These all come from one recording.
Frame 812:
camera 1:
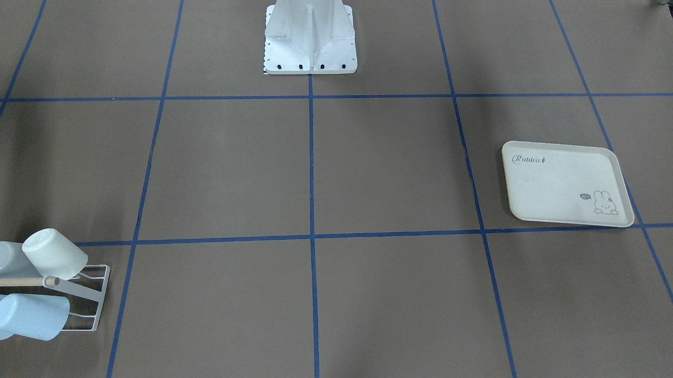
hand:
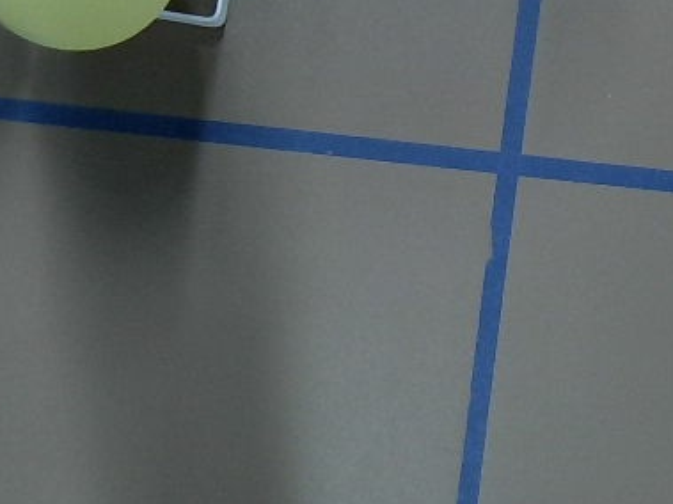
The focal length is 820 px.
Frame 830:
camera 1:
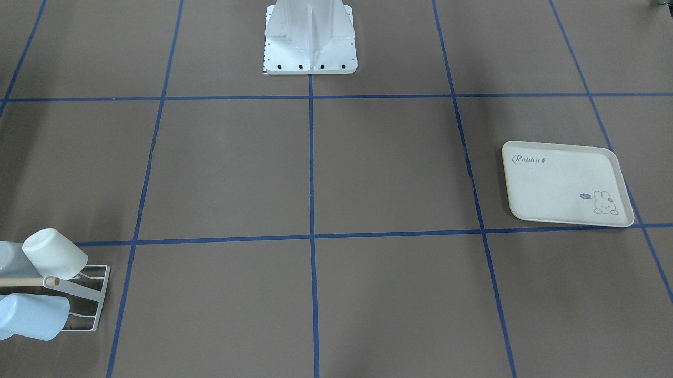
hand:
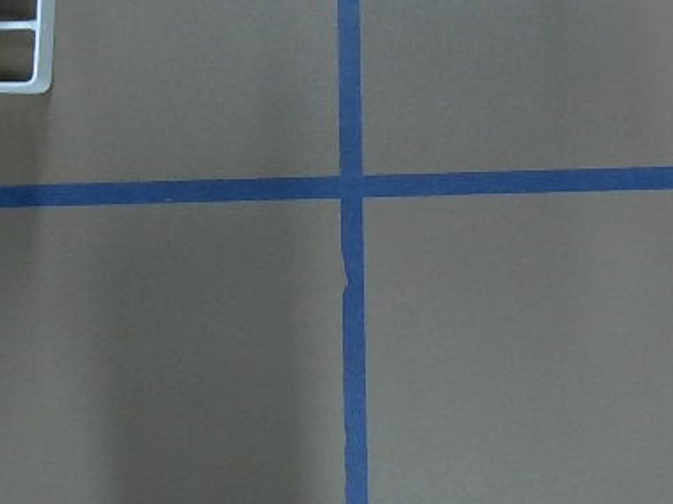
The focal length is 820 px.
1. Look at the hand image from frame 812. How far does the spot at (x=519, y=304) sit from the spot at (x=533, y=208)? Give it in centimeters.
4.5 cm
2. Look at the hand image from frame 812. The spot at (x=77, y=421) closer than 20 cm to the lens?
no
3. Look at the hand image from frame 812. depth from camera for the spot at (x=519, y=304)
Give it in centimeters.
37.7 cm
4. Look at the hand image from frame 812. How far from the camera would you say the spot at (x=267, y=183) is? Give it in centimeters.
37.6 cm
